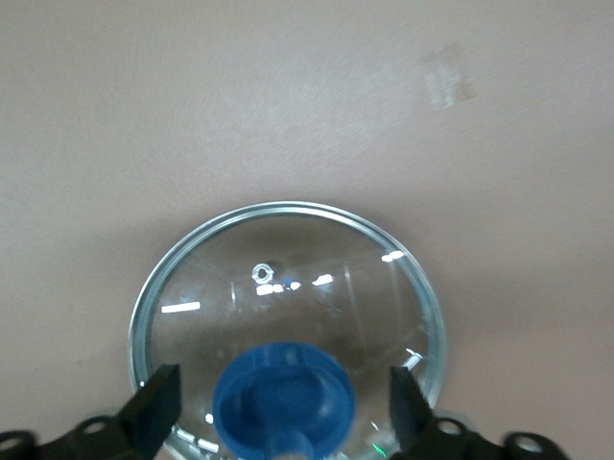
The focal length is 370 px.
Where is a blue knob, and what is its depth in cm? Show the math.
Pixel: (284, 397)
Opposite edges: (213, 401), (354, 401)
Apparent span = 354 - 213 = 141 px
True span ~ 5.9 cm
Depth = focal length * true span / apparent span = 370 * 5.9 / 141 = 15.5 cm
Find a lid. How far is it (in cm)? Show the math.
Pixel: (310, 273)
Opposite edges: (129, 331), (442, 329)
Apparent span = sqrt((442 - 129)**2 + (331 - 329)**2) = 313 px
True span ~ 17.2 cm
Depth = focal length * true span / apparent span = 370 * 17.2 / 313 = 20.3 cm
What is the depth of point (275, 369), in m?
0.152
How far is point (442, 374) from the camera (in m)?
0.210
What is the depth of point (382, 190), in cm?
19.7
